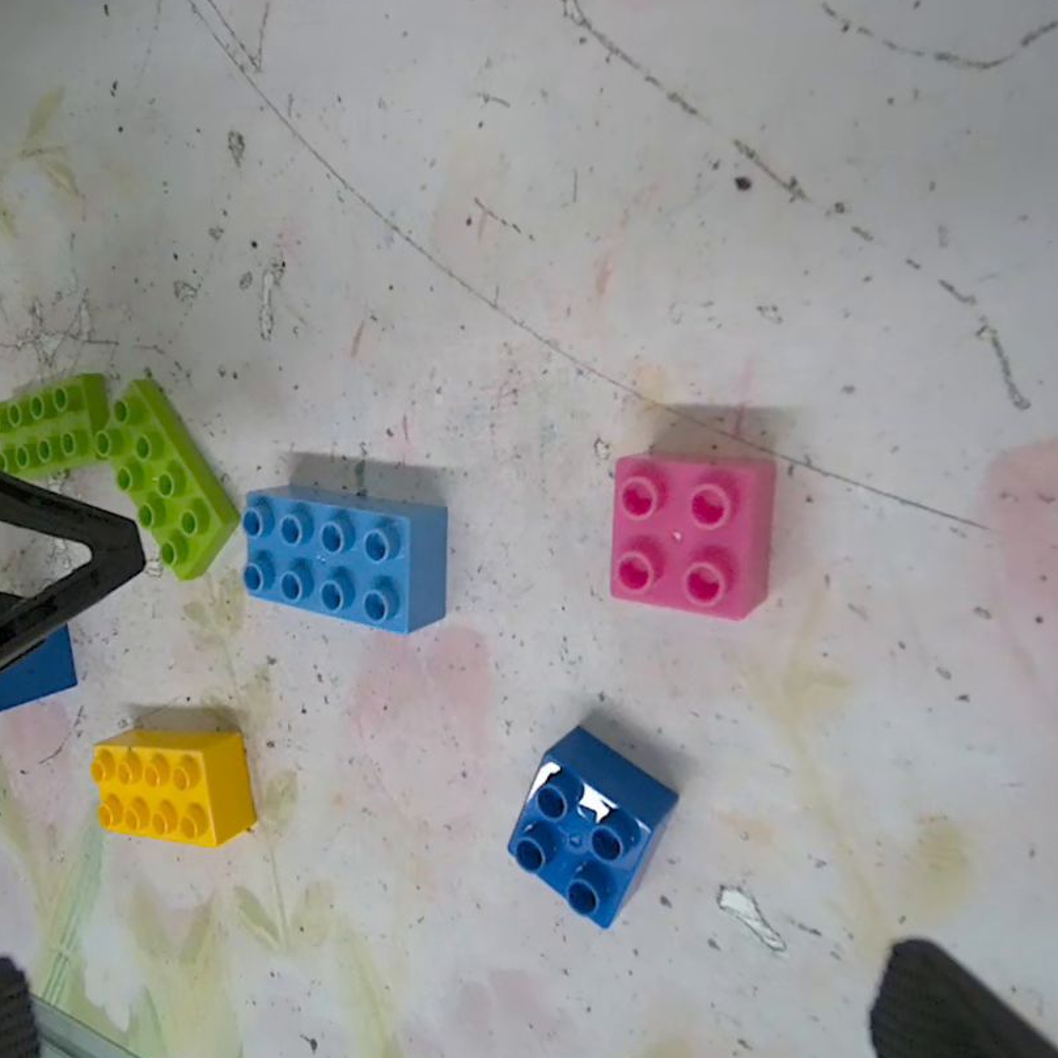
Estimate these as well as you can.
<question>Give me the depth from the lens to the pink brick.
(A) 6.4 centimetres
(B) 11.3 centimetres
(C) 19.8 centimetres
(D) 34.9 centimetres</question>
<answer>(C) 19.8 centimetres</answer>
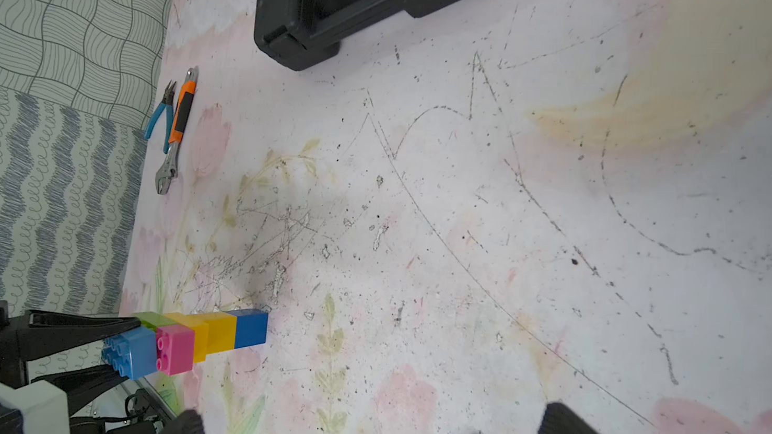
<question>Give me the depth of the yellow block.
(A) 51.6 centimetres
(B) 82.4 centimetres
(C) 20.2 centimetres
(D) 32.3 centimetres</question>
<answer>(D) 32.3 centimetres</answer>
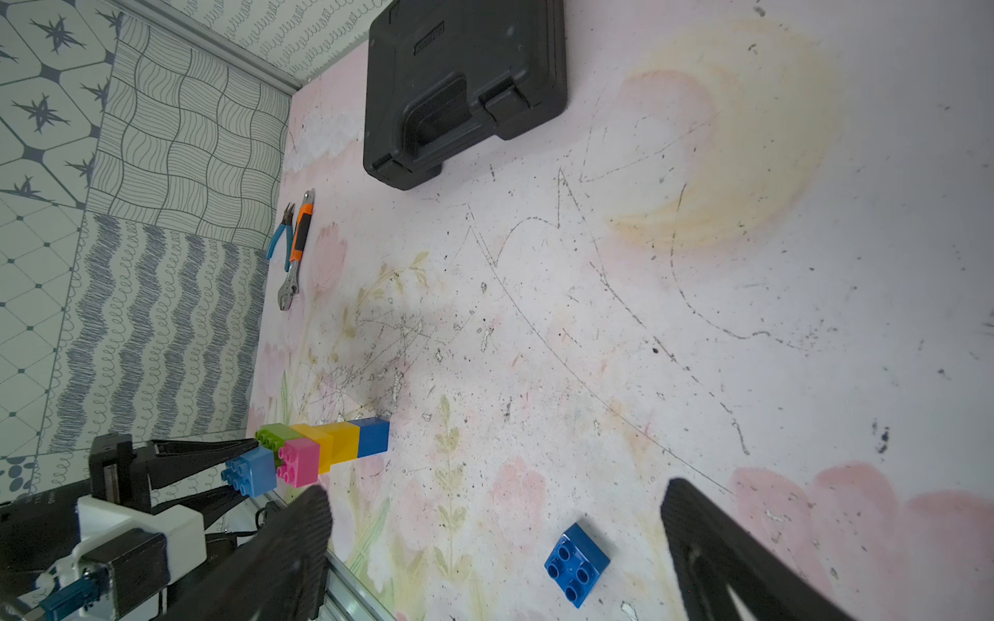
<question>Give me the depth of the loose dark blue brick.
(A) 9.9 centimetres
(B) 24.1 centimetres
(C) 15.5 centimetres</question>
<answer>(B) 24.1 centimetres</answer>
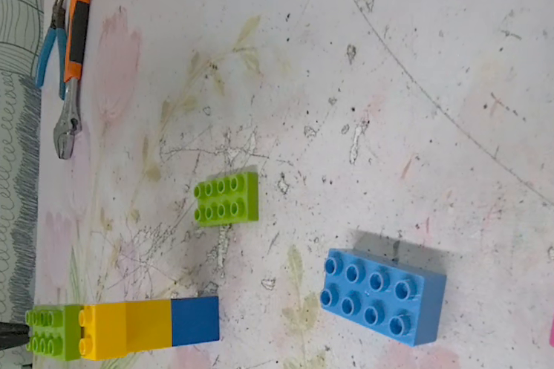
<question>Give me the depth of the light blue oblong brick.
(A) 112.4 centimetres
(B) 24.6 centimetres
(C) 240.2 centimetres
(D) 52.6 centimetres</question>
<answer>(B) 24.6 centimetres</answer>
